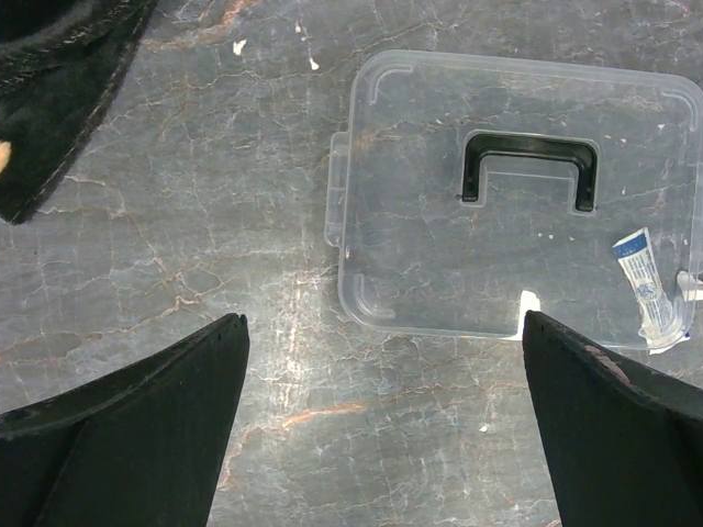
> Should the TCP slide left or right to align with the lid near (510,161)? Answer in a sentence.
For alignment with the lid, the direction of travel is right.
> What's the remaining forward stroke to the lid? I need it in m. Answer in a sentence.
To be level with the lid, the gripper must still advance 0.143 m.
